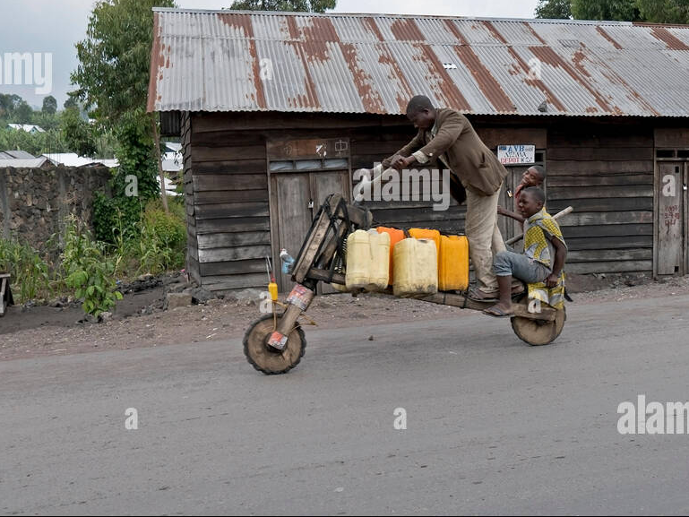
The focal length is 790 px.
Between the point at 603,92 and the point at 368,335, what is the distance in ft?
23.9

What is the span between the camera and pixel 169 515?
3660mm

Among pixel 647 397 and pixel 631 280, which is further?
pixel 631 280

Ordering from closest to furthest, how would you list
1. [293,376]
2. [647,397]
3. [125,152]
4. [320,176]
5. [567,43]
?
1. [647,397]
2. [293,376]
3. [320,176]
4. [567,43]
5. [125,152]

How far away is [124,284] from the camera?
614 inches

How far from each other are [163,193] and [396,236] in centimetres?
1703

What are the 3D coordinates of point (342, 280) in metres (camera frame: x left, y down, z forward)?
(0.01, 0.17, 6.25)

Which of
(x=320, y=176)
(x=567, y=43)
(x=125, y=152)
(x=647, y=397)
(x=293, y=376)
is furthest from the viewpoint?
(x=125, y=152)

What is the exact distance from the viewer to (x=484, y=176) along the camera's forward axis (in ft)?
21.5

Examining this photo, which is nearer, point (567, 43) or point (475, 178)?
point (475, 178)

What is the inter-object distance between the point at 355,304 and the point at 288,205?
205 cm

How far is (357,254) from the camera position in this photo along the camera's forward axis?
242 inches

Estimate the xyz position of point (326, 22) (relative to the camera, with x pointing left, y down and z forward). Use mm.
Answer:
(334, -4412, 14618)

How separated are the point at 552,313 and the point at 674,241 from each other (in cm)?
799

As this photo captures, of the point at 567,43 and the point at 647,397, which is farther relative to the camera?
the point at 567,43

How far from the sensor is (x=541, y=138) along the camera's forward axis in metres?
12.8

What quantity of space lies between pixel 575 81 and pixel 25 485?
11.5m

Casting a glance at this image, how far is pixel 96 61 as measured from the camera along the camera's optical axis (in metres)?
24.6

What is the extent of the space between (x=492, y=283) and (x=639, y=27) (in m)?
12.0

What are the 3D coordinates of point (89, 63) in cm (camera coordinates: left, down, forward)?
(786, -604, 2468)

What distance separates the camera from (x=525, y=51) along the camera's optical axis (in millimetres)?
14314

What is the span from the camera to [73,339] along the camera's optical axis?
31.1 ft

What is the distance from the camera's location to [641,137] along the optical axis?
1317 centimetres
